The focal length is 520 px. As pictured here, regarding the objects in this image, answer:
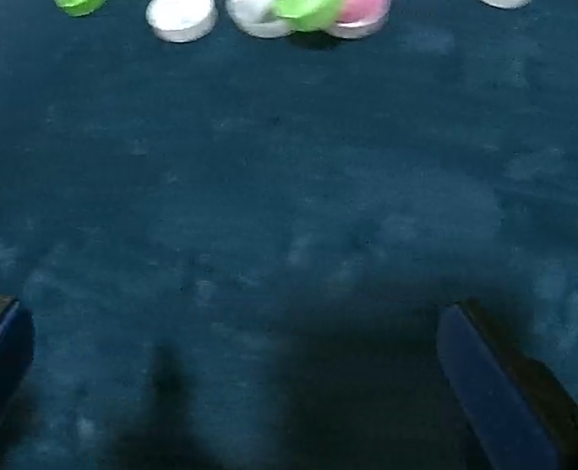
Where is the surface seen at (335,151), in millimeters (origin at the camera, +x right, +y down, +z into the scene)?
(17, -30, 185)

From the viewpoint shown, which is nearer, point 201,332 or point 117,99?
point 201,332

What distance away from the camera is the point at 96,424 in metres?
0.176

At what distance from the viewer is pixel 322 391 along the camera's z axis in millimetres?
162

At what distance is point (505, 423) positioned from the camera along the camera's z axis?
0.085m

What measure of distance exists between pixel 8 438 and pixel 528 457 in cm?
19.5

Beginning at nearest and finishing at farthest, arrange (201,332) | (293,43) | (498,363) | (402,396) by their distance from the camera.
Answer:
1. (498,363)
2. (402,396)
3. (201,332)
4. (293,43)

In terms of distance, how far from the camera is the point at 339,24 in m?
0.188

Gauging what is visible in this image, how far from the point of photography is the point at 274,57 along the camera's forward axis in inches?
8.05

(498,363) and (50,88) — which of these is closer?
(498,363)

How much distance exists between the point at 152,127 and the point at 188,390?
0.108 meters

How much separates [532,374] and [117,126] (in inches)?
7.49

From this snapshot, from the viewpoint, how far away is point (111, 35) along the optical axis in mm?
233

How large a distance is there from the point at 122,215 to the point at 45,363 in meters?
0.069

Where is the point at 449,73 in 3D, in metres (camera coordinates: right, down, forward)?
(0.062, -0.059, 0.183)

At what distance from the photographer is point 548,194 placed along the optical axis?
16.1 cm

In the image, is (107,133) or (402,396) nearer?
(402,396)

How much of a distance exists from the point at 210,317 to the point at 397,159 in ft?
0.280

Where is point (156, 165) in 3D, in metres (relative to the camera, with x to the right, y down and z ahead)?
(-0.053, -0.028, 0.203)

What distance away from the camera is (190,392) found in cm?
17.2

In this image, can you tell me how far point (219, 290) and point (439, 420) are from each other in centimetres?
8.7

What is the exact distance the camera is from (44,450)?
17.7cm

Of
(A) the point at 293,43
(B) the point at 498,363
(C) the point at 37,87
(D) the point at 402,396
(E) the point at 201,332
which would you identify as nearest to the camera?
(B) the point at 498,363
